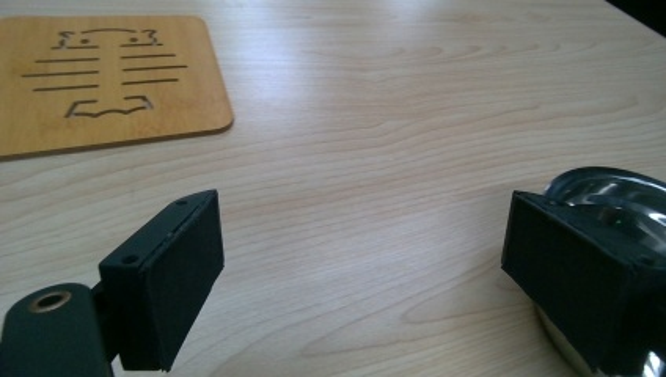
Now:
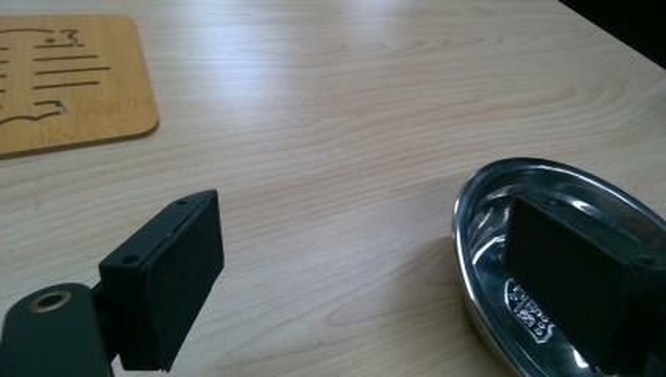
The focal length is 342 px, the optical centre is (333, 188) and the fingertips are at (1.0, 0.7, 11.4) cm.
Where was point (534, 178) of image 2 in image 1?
[611, 187]
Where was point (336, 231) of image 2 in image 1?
[407, 232]
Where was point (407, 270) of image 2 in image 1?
[477, 274]
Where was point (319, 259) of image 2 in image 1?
[393, 258]
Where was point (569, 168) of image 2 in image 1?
[645, 179]
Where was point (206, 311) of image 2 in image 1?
[289, 302]
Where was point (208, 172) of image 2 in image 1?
[281, 168]
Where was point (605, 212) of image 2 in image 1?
out of view
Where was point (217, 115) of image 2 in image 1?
[286, 114]
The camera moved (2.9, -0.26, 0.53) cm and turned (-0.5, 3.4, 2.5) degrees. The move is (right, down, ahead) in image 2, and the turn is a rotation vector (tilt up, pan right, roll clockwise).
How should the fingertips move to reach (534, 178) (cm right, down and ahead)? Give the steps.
In image 1: (611, 187)
Lens distortion: small
With the camera's turn undone = (611, 187) rotated by (0.5, -3.4, -2.5) degrees = (579, 173)
Disparity in x = 579 - 534 = 45 px
Pixels from centre = 579 - 333 = 246 px
Depth = (focal length * move right - pixels from centre * move ahead) / disparity = (342 * 2.9 - 246 * 0.53) / 45 = (991.8 - 130.38) / 45 = 861.42 / 45 = 19.1 cm
Right of the camera = (x - centre x) * depth / focal length = (534 - 333) * 19.1 / 342 = 11.2 cm
Down from the camera = (y - centre y) * depth / focal length = (178 - 188) * 19.1 / 342 = -0.6 cm
From the fingertips = (right, down, depth) - fingertips = (11.2, -0.6, 19.1) - (1.0, 0.7, 11.4) = (10.2, -1.3, 7.7) cm
If I closed now, would that point be between the fingertips? no
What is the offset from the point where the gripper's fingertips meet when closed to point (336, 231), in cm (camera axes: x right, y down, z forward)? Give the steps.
In image 1: (407, 232)
Lens distortion: small
With the camera's turn undone = (407, 232) rotated by (0.5, -3.4, -2.5) degrees = (388, 226)
Disparity in x = 388 - 336 = 52 px
Pixels from centre = 388 - 333 = 55 px
Depth = (focal length * move right - pixels from centre * move ahead) / disparity = (342 * 2.9 - 55 * 0.53) / 52 = (991.8 - 29.15) / 52 = 962.65 / 52 = 18.5 cm
Right of the camera = (x - centre x) * depth / focal length = (336 - 333) * 18.5 / 342 = 0.2 cm
Down from the camera = (y - centre y) * depth / focal length = (231 - 188) * 18.5 / 342 = 2.3 cm
From the fingertips = (right, down, depth) - fingertips = (0.2, 2.3, 18.5) - (1.0, 0.7, 11.4) = (-0.8, 1.6, 7.1) cm
If I closed now, would that point be between the fingertips? no
